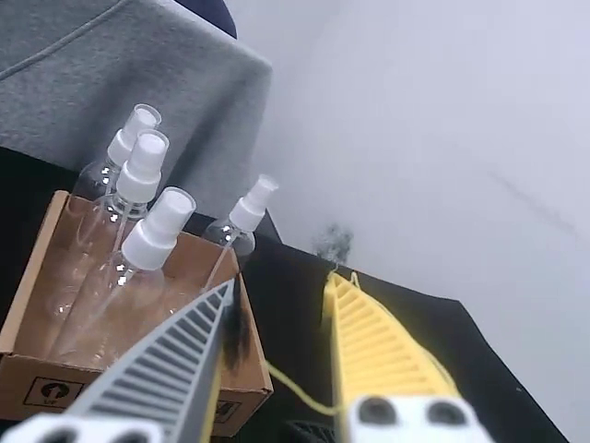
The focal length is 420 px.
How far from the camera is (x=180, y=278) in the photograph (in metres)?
0.371

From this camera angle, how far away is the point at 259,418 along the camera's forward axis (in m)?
0.316

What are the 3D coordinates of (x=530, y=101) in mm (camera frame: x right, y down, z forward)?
(468, -215, 801)

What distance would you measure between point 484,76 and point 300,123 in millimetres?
636

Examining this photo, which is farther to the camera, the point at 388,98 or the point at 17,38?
the point at 388,98

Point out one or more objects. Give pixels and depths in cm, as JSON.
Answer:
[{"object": "grey cloth", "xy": [112, 75], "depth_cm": 44.0}]

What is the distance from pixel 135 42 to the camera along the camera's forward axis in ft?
1.409

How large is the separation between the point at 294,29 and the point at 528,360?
1.303 meters

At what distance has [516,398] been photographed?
582mm

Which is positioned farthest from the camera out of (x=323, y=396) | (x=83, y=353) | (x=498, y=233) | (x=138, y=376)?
(x=498, y=233)

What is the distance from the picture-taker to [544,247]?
2.399 ft

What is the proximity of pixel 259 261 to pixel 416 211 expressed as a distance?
0.578 meters

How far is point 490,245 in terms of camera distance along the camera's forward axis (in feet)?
2.651

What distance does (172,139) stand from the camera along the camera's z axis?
51.4 cm

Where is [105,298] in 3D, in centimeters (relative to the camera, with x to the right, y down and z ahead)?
(-9.9, 4.6, 23.3)

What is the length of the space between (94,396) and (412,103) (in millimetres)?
1072

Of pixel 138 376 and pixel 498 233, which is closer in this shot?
pixel 138 376

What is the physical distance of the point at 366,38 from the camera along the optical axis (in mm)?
1233
